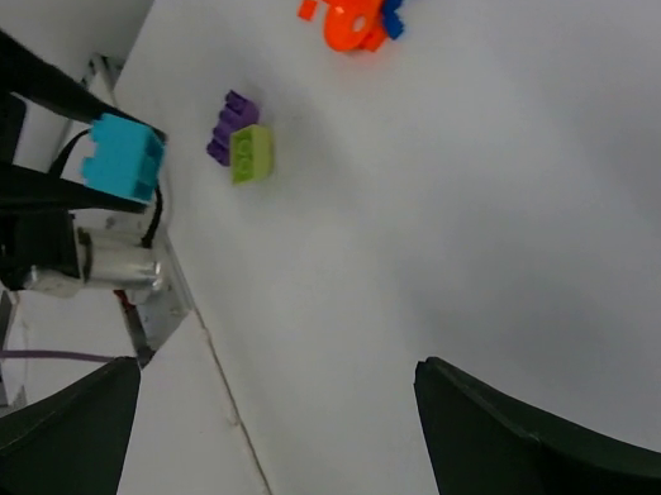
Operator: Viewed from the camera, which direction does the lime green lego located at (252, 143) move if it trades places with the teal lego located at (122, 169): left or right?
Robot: Left.
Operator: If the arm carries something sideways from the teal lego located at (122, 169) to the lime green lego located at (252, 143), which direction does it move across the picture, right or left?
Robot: Right.
